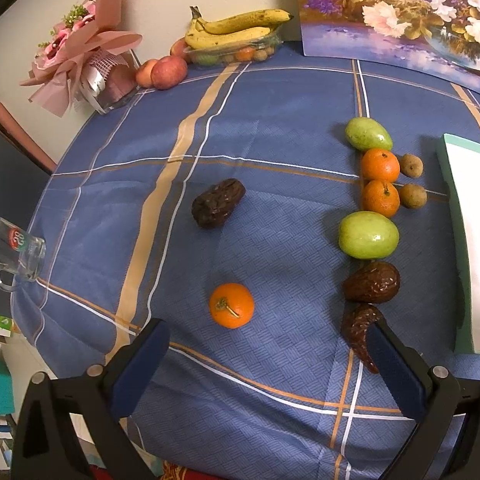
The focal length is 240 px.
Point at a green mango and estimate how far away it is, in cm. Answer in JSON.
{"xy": [365, 133], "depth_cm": 20.2}
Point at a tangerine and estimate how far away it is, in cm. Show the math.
Pixel: (232, 305)
Opposite edges: (209, 305), (254, 305)
Apparent span = 254 − 209 = 45 px
Physical span ≈ 3.5 cm
Depth = focal length × physical span / apparent span = 240 × 3.5 / 45 = 18.7 cm
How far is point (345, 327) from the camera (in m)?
0.16
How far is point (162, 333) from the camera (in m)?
0.09
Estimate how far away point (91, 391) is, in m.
0.05
